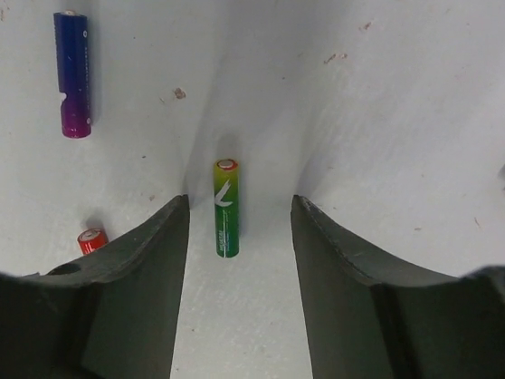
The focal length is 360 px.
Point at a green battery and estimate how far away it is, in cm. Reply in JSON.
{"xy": [225, 172], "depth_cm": 14.1}
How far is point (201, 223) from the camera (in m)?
0.158
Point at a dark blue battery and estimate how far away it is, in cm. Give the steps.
Pixel: (71, 25)
Endpoints: (69, 11), (79, 137)
Size in the image = √((79 - 69)² + (137 - 11)²) = 126 px
True size ≈ 4.4 cm
Depth = focal length × true size / size in the image = 360 × 4.4 / 126 = 12.6 cm
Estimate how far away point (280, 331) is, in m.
0.187
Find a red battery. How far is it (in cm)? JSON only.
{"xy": [92, 238], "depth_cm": 15.2}
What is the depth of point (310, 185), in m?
0.150
